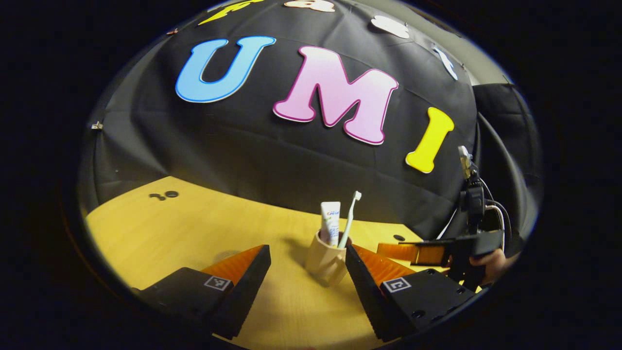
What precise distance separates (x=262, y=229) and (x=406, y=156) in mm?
550

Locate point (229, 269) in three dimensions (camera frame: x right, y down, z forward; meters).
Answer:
(-0.062, 0.078, 0.089)

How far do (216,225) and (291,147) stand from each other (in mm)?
325

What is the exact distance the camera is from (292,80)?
36.4 centimetres

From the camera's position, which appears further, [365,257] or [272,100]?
[272,100]

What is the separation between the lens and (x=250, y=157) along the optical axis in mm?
453

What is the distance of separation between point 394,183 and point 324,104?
407 millimetres

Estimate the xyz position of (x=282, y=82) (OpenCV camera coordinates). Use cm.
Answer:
(-8.0, -31.3, 36.3)

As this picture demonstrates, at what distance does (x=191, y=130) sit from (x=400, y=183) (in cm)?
78.5

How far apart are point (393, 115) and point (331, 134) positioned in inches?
9.28

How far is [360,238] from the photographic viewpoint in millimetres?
432

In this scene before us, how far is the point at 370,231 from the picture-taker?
502 mm

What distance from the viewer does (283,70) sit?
345 mm

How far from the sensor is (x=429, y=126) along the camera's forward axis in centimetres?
45.0

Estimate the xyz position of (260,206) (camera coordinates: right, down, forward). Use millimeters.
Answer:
(-170, 107, 501)

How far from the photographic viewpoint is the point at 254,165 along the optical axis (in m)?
0.466

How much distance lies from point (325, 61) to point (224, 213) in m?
0.595

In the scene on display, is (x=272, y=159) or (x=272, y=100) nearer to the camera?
(x=272, y=100)

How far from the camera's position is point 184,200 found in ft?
1.186

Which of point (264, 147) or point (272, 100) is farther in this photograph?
point (264, 147)

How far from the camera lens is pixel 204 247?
9.16 inches

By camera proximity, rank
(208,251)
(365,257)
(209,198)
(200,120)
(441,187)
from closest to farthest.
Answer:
(365,257), (208,251), (200,120), (209,198), (441,187)

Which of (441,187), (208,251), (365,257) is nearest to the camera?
(365,257)
